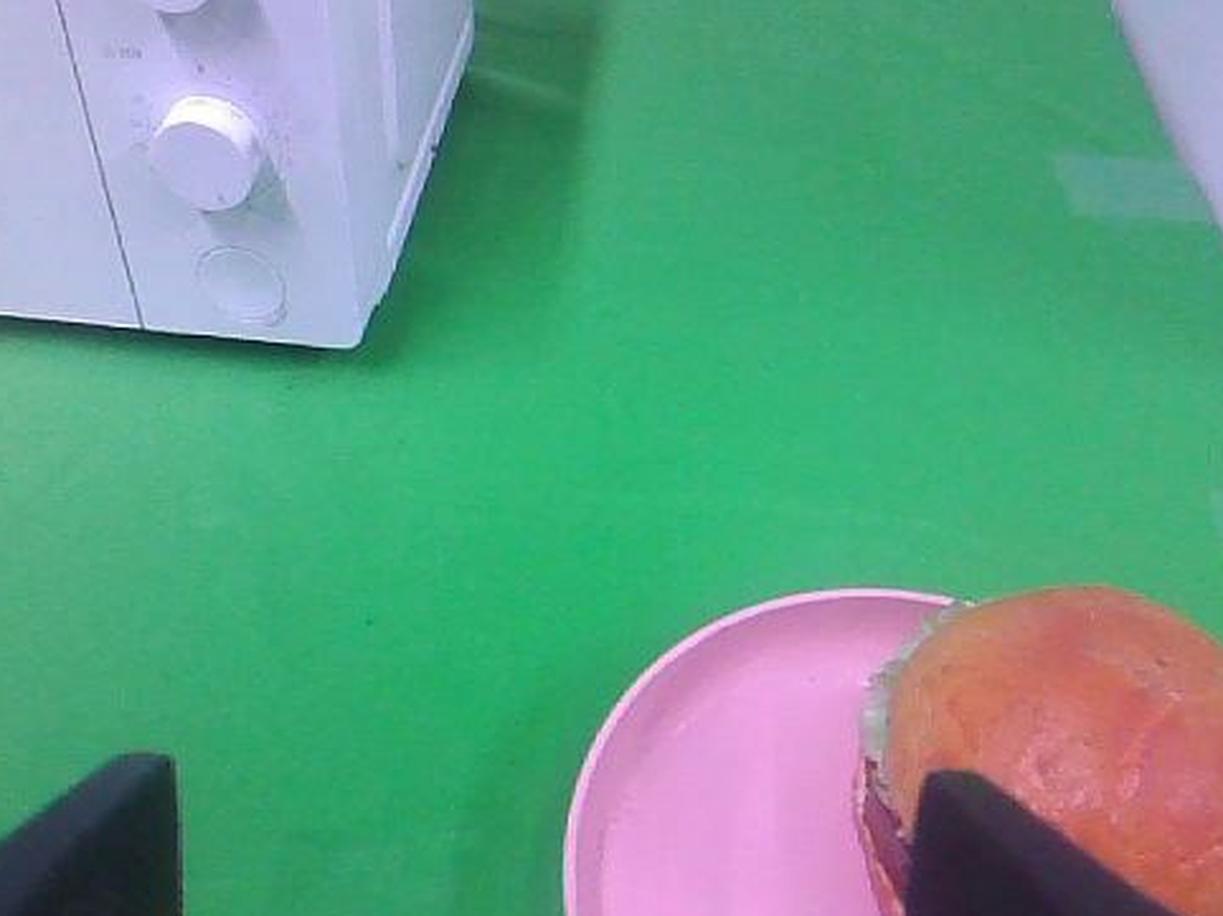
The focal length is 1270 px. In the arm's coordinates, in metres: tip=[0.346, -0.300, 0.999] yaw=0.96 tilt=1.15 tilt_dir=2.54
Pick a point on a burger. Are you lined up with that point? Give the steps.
Burger: at (1089, 759)
Spot straight below the gripper: below the picture
Error right in the picture ≈ 0.120 m
Error up in the picture ≈ 0.100 m
Picture right, in the arm's axes = (cos(yaw), sin(yaw)) = (cos(0.96), sin(0.96)) = (0.574, 0.819)
Picture up, in the arm's axes = (-sin(yaw), cos(yaw)) = (-0.819, 0.574)
Move = error right * picture right + error up * picture up = 0.120 * (0.574, 0.819) + 0.100 * (-0.819, 0.574) = (-0.013, 0.156) m
Goal = tip + move = (0.346, -0.300) + (-0.013, 0.156) = (0.333, -0.144) m
Distance to move = sqrt((-0.013)^2 + 0.156^2) = 0.157 m
Lined up (within 0.02 m)? 0.157 >= 0.02, so no
